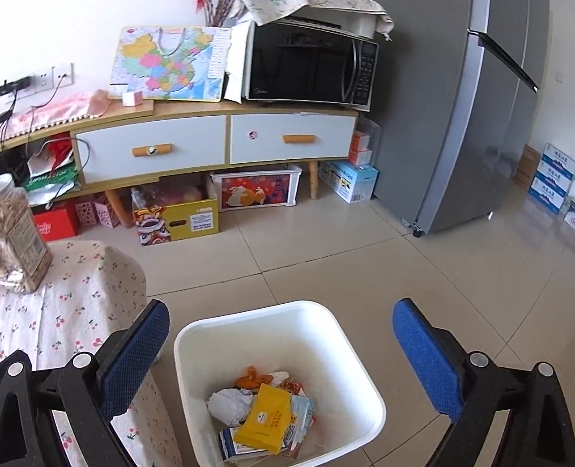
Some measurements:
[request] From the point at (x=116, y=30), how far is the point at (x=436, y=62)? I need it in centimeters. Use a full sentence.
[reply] The point at (x=116, y=30) and the point at (x=436, y=62) are 114.7cm apart.
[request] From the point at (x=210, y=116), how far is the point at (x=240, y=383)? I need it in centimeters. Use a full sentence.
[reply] The point at (x=210, y=116) and the point at (x=240, y=383) are 71.0cm apart.
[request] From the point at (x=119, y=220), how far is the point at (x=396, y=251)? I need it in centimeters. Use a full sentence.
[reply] The point at (x=119, y=220) and the point at (x=396, y=251) are 102.7cm apart.
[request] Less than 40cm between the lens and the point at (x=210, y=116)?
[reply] no
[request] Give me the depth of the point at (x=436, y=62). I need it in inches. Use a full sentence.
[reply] The depth of the point at (x=436, y=62) is 28.8in.
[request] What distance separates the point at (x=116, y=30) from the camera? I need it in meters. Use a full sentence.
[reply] The point at (x=116, y=30) has a depth from the camera of 0.635m.
